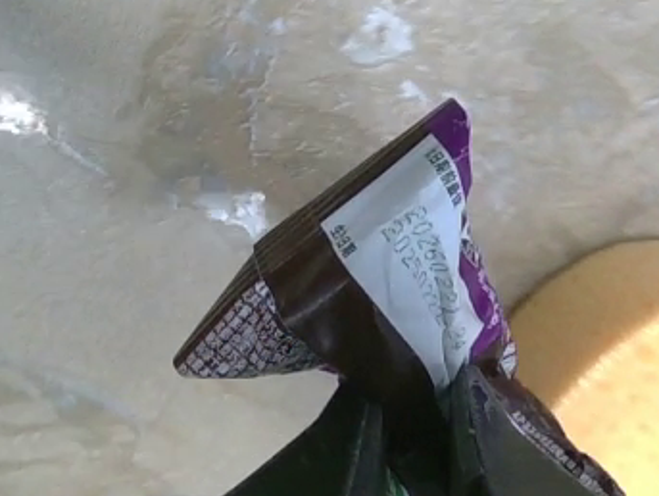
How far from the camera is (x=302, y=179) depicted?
189 mm

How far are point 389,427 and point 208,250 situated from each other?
0.282ft

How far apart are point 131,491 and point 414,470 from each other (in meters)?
0.121

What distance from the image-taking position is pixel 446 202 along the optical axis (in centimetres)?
11.5

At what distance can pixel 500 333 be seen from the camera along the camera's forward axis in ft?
0.436

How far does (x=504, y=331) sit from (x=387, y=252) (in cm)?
3.5

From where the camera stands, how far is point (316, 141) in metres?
0.185

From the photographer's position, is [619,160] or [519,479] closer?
[519,479]

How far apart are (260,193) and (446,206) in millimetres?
81

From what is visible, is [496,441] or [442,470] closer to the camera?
[496,441]

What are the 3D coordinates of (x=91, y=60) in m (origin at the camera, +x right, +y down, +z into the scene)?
(-0.049, -0.039, 0.167)

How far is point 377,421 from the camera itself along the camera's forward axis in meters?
0.109

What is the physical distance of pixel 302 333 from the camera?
0.385ft

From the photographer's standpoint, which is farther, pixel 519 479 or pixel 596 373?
pixel 596 373

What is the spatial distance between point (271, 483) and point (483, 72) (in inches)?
5.17

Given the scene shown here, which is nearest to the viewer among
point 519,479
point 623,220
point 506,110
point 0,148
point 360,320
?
point 519,479

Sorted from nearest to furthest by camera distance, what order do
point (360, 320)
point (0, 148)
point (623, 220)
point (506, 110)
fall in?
1. point (360, 320)
2. point (0, 148)
3. point (506, 110)
4. point (623, 220)

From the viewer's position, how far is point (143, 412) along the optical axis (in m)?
0.208

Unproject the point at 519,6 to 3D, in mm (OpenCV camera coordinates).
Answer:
(46, -58, 181)

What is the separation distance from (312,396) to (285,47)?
0.099m

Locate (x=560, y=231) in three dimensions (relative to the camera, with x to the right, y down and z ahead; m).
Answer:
(0.067, -0.005, 0.213)

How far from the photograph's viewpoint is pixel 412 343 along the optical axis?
0.385 ft

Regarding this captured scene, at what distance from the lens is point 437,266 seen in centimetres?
11.6
